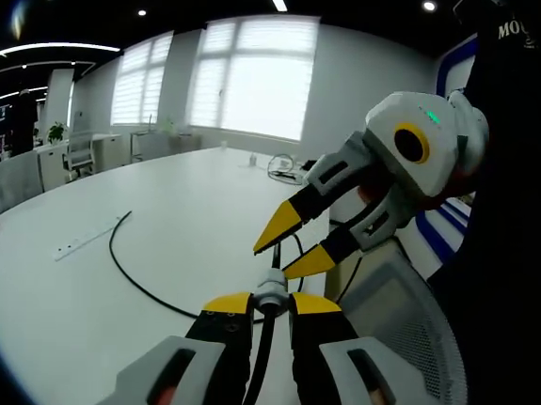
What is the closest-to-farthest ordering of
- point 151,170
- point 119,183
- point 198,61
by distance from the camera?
point 119,183
point 151,170
point 198,61

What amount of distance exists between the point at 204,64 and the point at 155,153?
196.3cm

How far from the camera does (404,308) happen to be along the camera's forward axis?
0.21 metres

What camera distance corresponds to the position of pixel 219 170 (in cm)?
118.4

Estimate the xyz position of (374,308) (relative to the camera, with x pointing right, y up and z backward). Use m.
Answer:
(0.175, -0.177, -0.264)

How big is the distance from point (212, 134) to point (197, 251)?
256.1 cm

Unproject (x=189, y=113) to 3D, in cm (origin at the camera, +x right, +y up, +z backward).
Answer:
(-126.7, 140.5, -271.2)

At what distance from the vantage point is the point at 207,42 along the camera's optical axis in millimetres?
2254

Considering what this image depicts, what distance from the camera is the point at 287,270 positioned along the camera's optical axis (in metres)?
0.15

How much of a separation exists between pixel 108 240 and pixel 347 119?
94.04 inches

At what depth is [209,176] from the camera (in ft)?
3.45

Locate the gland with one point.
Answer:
(270, 289)

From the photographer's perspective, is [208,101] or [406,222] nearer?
[406,222]

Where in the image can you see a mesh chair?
[390, 324]

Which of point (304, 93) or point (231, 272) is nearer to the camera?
point (231, 272)

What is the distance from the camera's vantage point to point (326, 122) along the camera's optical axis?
2.15m

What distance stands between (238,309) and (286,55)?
9.135 feet

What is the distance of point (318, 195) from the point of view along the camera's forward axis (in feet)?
0.52

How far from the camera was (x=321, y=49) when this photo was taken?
1.86 metres
